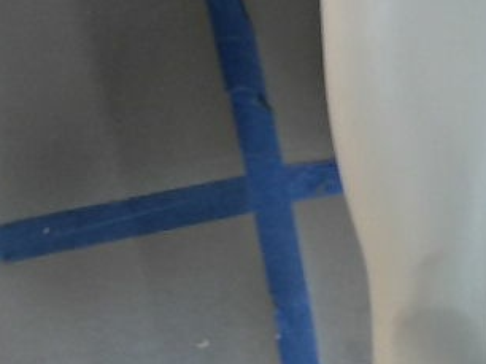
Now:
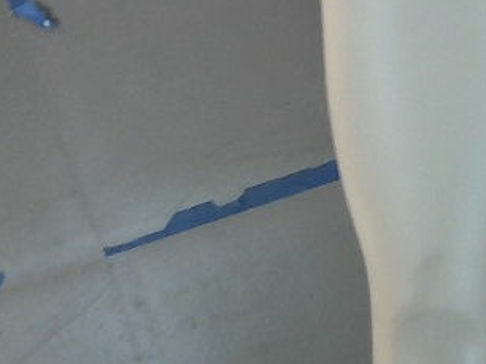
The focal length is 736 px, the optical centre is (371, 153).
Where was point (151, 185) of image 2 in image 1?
out of view
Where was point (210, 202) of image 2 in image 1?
out of view
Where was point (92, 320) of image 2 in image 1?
out of view
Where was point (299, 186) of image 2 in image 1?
out of view
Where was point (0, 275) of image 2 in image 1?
out of view
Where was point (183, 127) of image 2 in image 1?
out of view
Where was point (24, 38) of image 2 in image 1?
out of view
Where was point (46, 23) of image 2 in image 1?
out of view
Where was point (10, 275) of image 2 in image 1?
out of view
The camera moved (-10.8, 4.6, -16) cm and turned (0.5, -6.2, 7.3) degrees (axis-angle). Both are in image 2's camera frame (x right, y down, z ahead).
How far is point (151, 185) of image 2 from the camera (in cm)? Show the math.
In image 1: out of view, so can't triangulate
Estimated depth ~ 35.9 cm
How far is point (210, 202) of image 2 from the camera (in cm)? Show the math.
In image 1: out of view, so can't triangulate
Estimated depth ~ 35.9 cm
